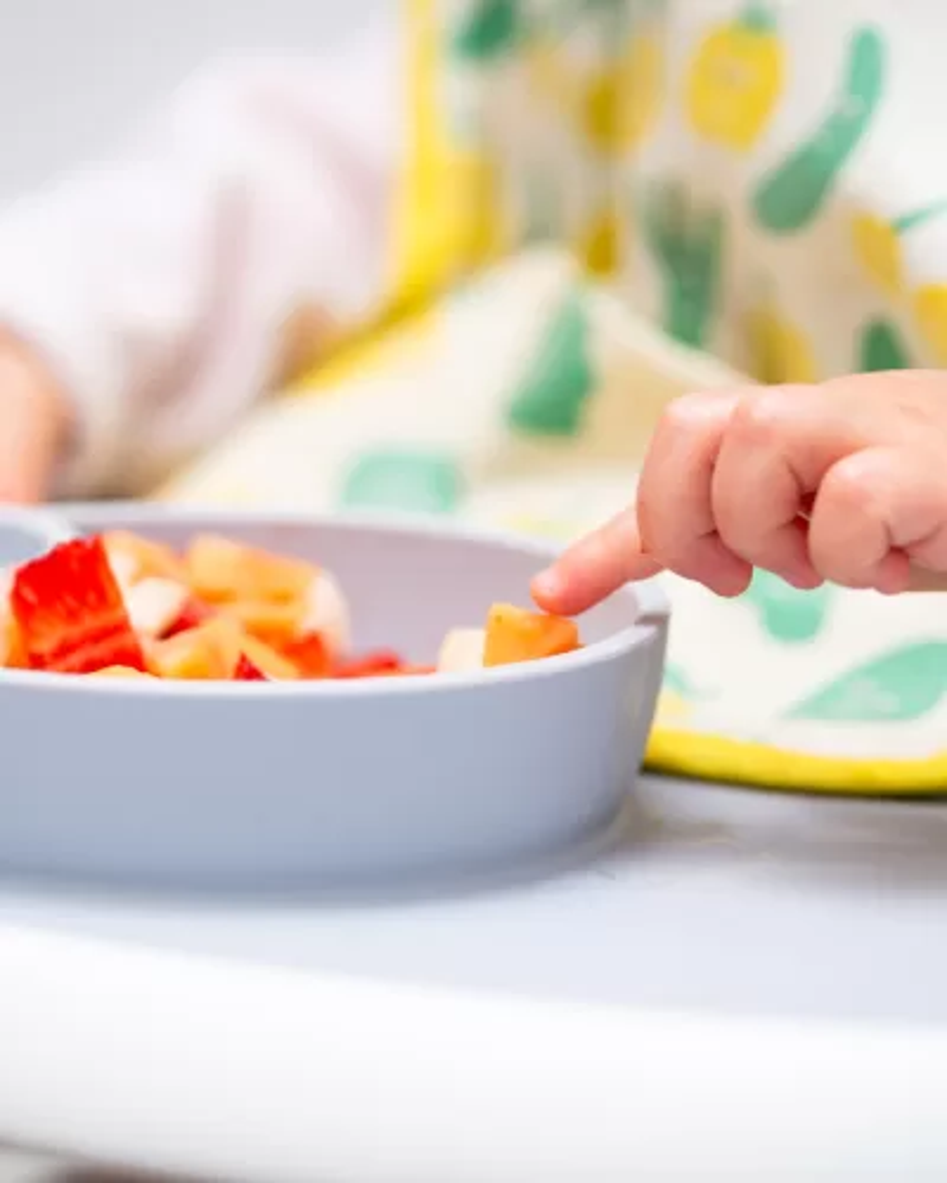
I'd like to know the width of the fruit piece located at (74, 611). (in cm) 2.0 centimetres
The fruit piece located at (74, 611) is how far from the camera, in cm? 57.4 centimetres
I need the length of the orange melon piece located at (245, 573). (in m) 0.026 metres
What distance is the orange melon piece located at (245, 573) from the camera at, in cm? 64.6 centimetres
